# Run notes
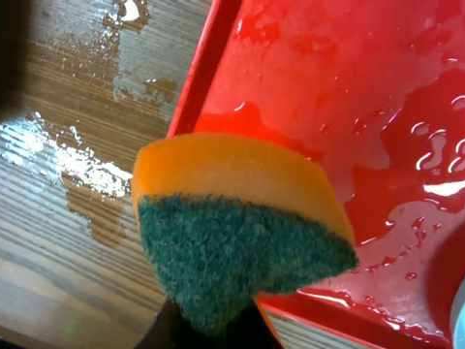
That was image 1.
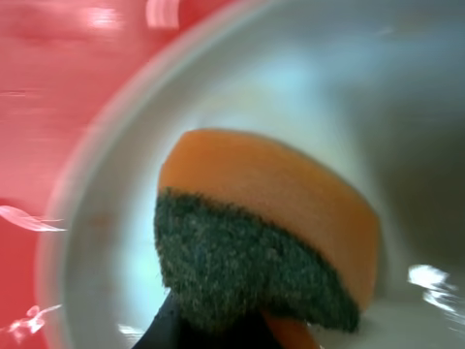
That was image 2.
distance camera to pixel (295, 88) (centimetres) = 7.5
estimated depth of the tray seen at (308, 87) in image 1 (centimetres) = 19.0
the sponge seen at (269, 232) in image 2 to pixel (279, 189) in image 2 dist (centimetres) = 1.1
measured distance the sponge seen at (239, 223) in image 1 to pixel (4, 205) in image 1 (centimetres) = 25.2
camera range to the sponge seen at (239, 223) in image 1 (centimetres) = 6.8
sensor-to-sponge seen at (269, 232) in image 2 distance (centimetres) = 7.6
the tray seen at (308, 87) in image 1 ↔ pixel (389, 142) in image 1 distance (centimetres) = 6.1
